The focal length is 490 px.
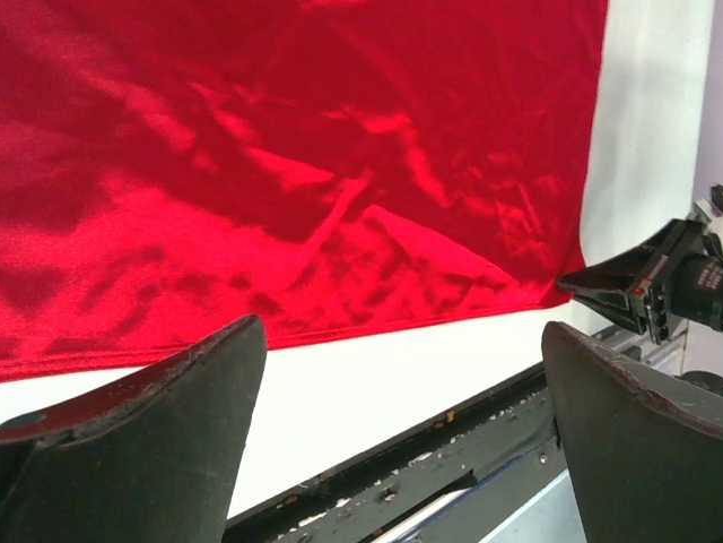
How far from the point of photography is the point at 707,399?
0.080 metres

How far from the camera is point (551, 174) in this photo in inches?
16.86

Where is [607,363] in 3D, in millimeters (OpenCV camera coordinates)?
(53, 20, 99)

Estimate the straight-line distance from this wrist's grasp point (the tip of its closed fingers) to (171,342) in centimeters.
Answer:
14.2

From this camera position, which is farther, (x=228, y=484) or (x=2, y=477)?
(x=228, y=484)

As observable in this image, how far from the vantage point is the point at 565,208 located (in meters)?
0.453

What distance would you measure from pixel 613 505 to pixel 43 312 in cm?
21.7

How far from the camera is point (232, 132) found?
0.245 metres

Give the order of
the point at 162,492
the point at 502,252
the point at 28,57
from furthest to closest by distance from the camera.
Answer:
the point at 502,252 → the point at 28,57 → the point at 162,492

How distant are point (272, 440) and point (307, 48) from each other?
22.1 cm

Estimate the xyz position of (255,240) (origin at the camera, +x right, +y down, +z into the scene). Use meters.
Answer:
(-0.055, -0.016, 0.263)

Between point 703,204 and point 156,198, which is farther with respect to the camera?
point 703,204

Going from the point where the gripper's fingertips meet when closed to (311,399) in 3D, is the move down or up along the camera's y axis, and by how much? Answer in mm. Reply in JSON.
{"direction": "down", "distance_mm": 61}

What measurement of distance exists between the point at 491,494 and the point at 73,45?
45.3 cm

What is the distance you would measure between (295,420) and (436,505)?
0.579ft

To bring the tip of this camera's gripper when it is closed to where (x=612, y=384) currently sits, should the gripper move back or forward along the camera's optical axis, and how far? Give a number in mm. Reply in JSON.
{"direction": "back", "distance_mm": 55}

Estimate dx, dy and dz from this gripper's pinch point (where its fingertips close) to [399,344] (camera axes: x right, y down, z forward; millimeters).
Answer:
(15, 33, 194)

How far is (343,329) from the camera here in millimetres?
309

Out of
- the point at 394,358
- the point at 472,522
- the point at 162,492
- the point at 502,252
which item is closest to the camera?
the point at 162,492

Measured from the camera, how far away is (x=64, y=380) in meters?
0.219

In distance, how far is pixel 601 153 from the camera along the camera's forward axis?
1.579 ft

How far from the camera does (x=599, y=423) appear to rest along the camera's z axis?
0.330 ft

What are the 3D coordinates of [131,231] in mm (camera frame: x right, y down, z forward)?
(-102, -18, 225)

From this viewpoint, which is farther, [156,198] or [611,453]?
[156,198]

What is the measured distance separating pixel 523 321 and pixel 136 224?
33.8 cm

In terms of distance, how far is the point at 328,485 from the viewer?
0.329m

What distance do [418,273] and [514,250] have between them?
0.380 ft
